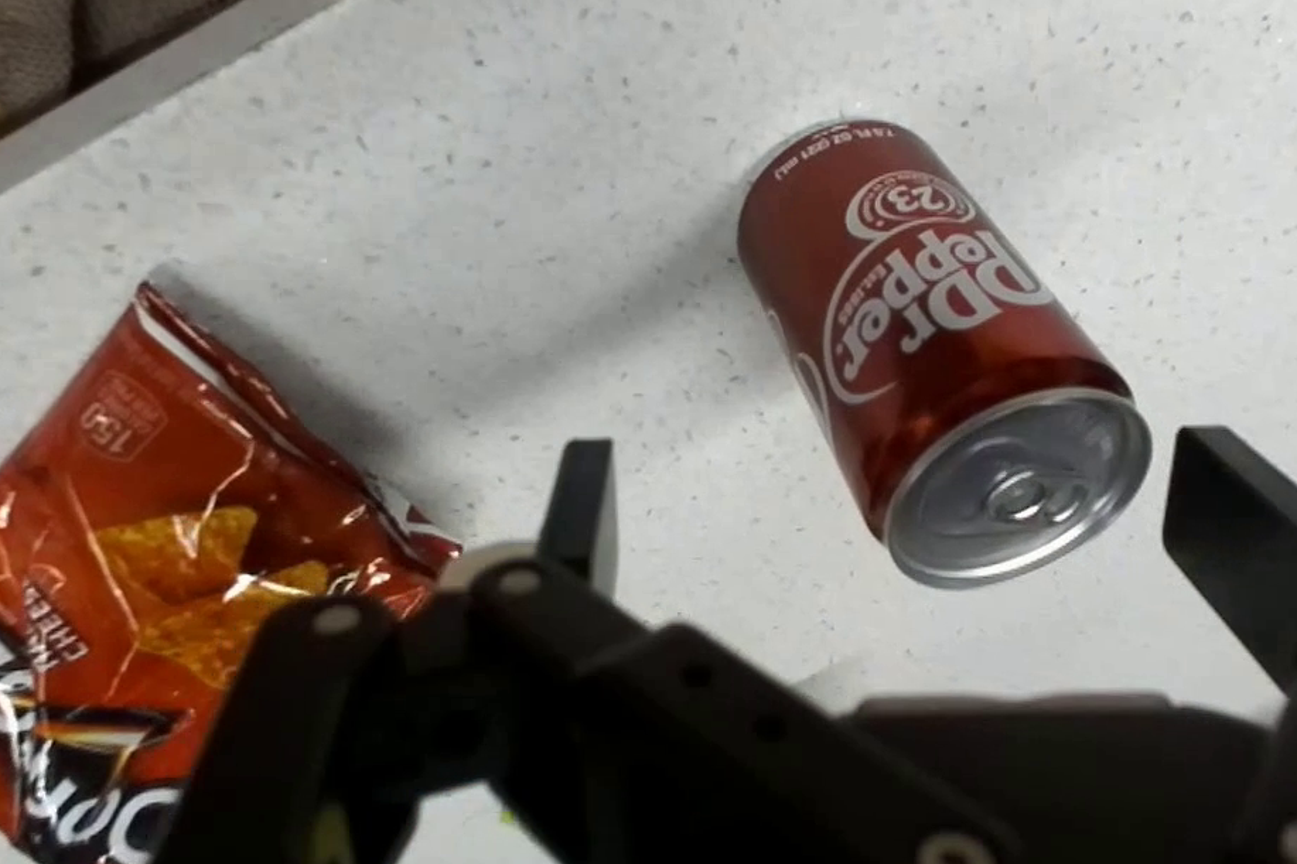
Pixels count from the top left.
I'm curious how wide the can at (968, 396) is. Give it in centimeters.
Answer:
About 5 cm
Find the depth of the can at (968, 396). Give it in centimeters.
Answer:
About 18 cm
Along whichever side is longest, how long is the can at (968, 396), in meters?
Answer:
About 0.11 m
